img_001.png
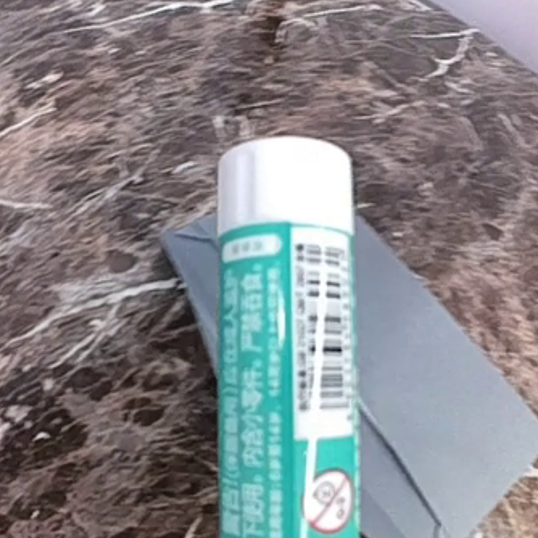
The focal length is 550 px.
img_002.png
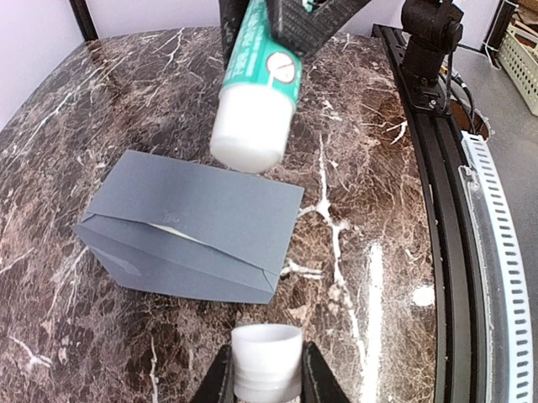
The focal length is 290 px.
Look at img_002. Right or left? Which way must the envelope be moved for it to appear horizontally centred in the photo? right
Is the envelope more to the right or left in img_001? right
